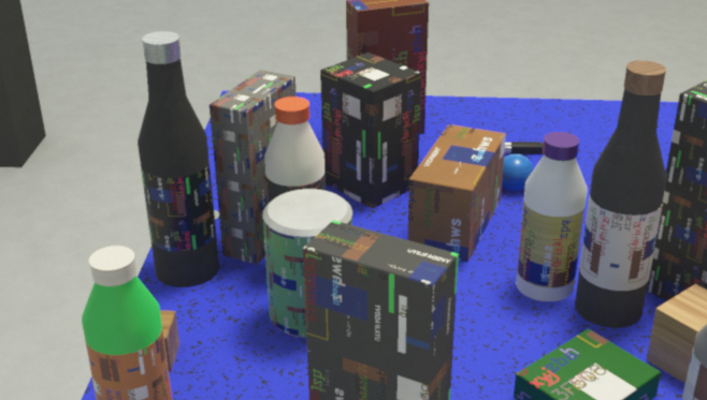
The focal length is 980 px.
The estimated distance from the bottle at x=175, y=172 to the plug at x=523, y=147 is 0.448 m.
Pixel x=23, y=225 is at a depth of 2.533 m.
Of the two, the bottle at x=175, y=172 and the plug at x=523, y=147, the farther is the plug.
